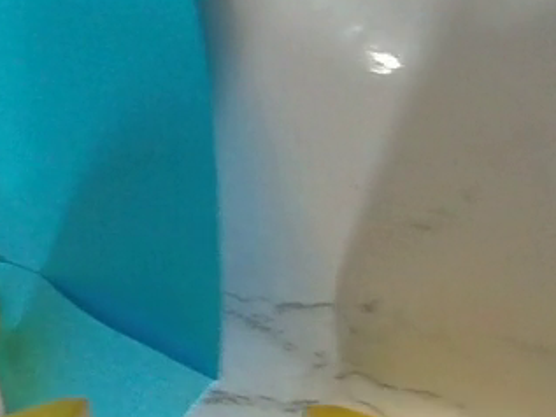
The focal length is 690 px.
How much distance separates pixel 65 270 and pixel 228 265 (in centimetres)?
3.8

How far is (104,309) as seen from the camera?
117 mm

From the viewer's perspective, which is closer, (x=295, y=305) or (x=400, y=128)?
(x=400, y=128)

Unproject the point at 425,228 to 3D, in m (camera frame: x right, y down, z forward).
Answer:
(0.015, 0.002, 0.075)

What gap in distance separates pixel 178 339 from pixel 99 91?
0.136 feet

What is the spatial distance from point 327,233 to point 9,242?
0.235 feet

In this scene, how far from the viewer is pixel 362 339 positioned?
0.288ft

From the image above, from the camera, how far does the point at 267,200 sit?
0.284ft

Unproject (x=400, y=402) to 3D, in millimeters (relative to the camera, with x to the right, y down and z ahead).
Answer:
(15, 24, 89)

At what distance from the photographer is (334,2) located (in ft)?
0.23

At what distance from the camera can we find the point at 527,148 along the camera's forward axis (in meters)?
0.07

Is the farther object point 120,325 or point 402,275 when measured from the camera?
point 120,325

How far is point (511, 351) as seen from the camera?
7.6 cm

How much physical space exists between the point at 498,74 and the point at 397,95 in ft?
0.03

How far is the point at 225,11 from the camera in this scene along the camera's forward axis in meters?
0.08

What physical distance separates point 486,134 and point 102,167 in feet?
0.18

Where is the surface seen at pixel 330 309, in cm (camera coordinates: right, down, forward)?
(0.6, 1.3, 8.9)

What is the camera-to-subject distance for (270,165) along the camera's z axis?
0.08 meters

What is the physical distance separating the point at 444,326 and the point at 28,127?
0.07 metres

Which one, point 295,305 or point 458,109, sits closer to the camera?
point 458,109

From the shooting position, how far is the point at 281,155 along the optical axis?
0.08 meters

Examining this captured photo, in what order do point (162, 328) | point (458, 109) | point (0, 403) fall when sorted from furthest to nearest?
point (0, 403)
point (162, 328)
point (458, 109)

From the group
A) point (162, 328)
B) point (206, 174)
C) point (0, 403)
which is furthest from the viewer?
point (0, 403)
